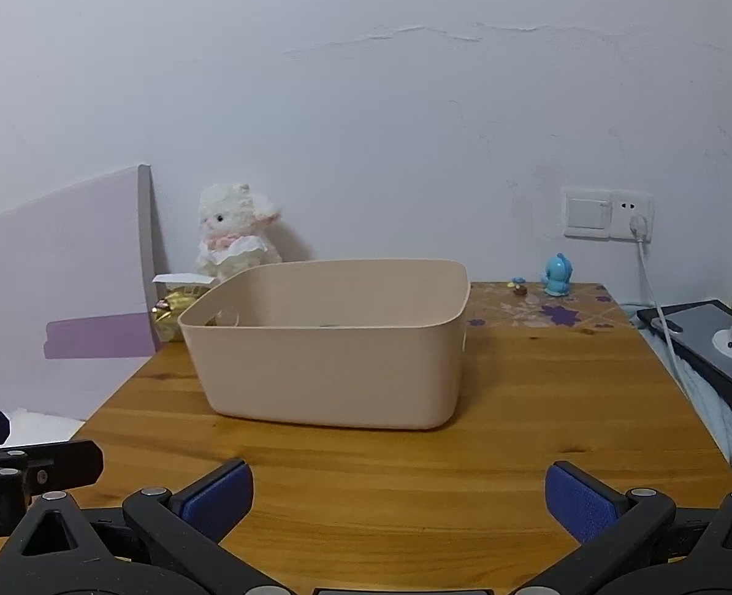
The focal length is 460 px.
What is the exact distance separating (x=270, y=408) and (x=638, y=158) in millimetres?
726

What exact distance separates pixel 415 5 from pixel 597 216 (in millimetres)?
491

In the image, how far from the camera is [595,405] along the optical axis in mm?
435

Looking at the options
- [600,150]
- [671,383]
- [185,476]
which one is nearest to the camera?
[185,476]

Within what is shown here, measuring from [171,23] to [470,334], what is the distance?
2.651 ft

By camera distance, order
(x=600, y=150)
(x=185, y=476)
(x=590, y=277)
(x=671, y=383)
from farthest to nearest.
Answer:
(x=590, y=277) → (x=600, y=150) → (x=671, y=383) → (x=185, y=476)

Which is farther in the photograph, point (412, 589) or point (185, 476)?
point (185, 476)

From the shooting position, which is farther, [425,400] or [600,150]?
[600,150]

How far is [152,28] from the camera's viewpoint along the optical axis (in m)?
0.734

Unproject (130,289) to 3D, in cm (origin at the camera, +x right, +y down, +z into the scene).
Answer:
(-47.5, -2.8, 84.0)

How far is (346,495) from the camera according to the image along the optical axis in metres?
0.361

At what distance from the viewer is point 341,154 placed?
78.3 cm

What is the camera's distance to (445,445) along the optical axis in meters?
0.410

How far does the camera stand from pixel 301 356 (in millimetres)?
407

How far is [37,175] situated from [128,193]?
1.164 feet

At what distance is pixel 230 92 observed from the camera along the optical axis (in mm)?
768

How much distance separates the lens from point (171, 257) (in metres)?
0.909

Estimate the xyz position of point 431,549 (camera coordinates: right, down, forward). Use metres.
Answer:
(0.046, 0.183, 0.296)

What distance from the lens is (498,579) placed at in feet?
0.859

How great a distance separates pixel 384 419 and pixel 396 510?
0.100 m

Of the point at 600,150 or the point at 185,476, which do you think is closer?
the point at 185,476

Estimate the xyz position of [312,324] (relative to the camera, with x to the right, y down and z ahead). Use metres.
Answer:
(-0.073, 0.036, 0.623)

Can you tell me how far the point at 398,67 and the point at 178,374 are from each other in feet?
1.962
